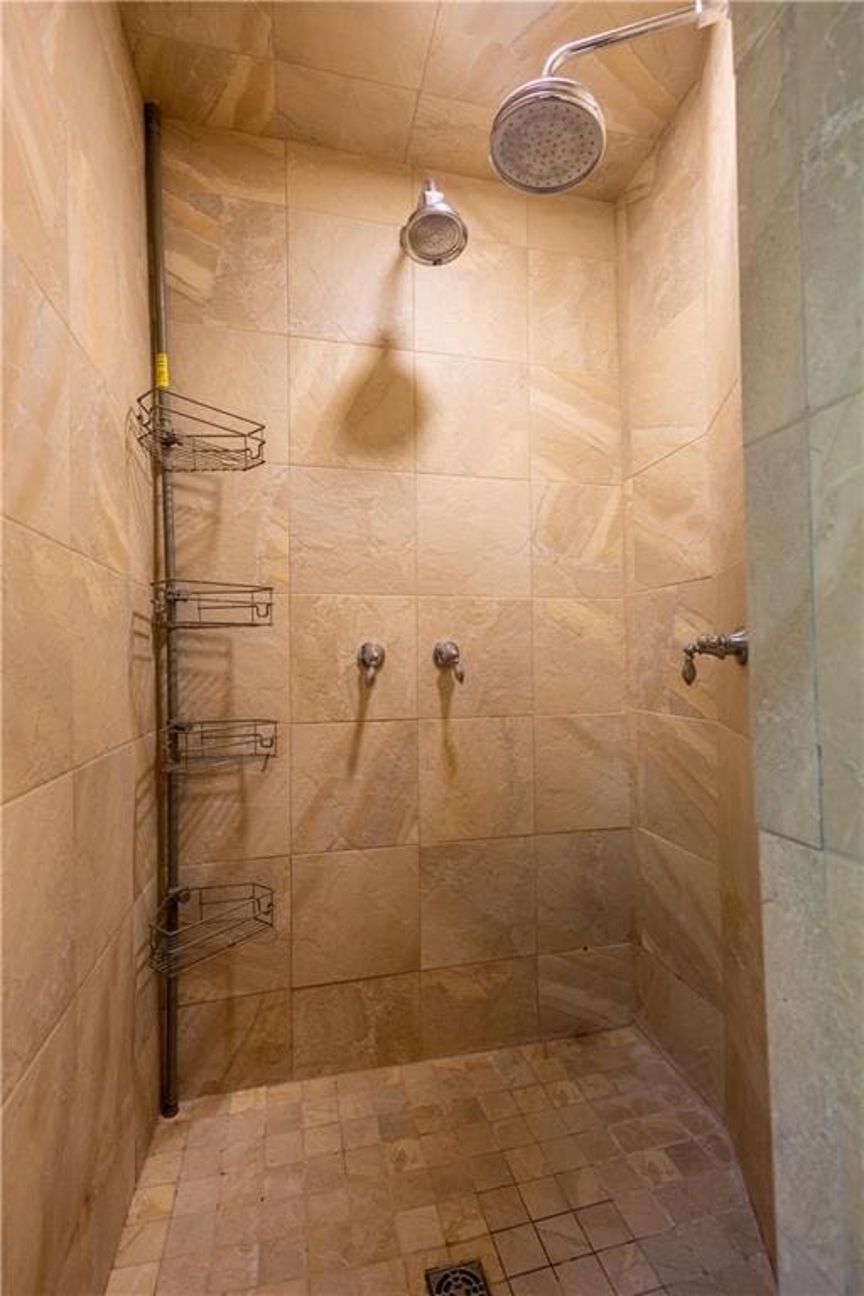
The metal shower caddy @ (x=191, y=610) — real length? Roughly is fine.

I make the metal shower caddy @ (x=191, y=610) about 2.1 m.

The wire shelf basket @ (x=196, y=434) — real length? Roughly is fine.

I make the wire shelf basket @ (x=196, y=434) about 0.3 m.

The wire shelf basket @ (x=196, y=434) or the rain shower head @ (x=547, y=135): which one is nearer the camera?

It's the rain shower head.

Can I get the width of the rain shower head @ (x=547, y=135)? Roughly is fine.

Around 0.2 m, I'd say.

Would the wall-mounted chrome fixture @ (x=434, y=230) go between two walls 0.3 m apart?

Yes

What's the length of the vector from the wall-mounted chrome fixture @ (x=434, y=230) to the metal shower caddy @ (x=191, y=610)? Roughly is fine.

Somewhere around 0.9 m.

